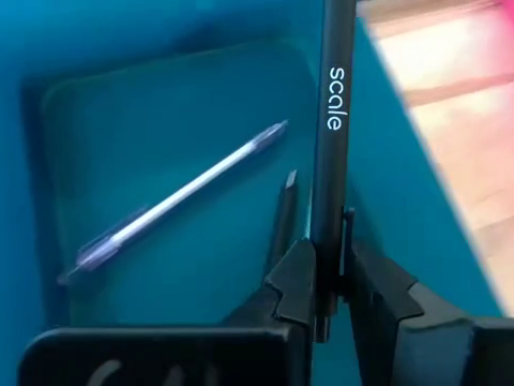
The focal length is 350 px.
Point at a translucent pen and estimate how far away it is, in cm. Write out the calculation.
Pixel: (95, 255)
Edges: (58, 281), (282, 121)
Apparent span = √((282 − 58)² + (281 − 121)²) = 275 px
Physical span ≈ 15.0 cm
Depth = focal length × physical span ÷ apparent span = 350 × 15.0 ÷ 275 = 19.1 cm
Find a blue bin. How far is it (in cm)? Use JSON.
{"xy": [119, 89], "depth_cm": 21.6}
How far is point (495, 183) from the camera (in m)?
0.22
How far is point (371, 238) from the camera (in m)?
0.20
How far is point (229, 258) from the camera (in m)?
0.19
